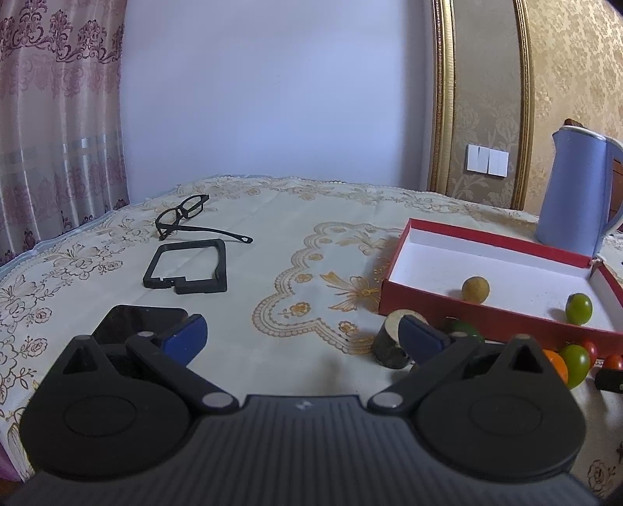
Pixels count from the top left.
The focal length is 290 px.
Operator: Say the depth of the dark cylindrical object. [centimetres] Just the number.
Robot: 18.3
